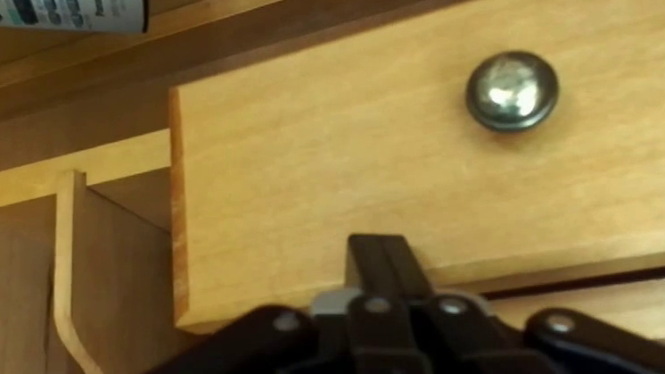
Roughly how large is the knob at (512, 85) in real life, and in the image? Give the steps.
True size ≈ 2.1 cm
Edge pixels: (512, 51), (512, 131)
Size in the image = 131 - 51 = 80 px
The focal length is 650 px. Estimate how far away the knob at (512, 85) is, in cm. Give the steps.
Depth = focal length × true size / size in the image = 650 × 2.1 / 80 = 17.1 cm
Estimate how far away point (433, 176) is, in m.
0.177
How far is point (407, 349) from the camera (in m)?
0.105
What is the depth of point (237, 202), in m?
0.195
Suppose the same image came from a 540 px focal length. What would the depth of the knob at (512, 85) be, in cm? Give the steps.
Depth = focal length × true size / size in the image = 540 × 2.1 / 80 = 14.2 cm
